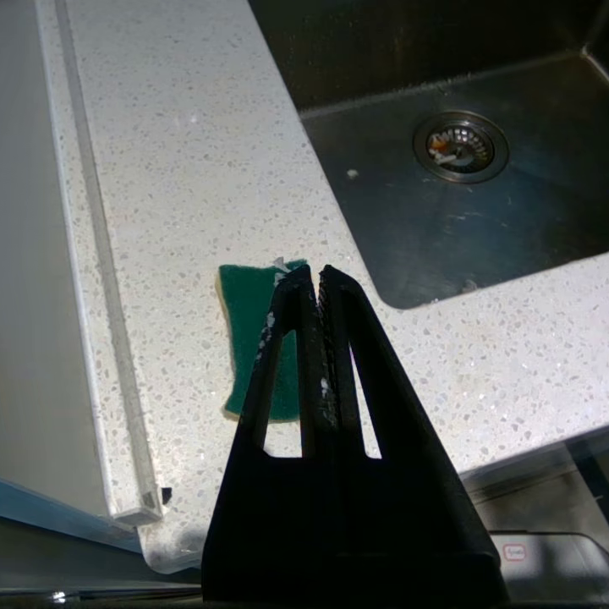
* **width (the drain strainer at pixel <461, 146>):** 11.6 cm
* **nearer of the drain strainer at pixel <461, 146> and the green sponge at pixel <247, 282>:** The green sponge
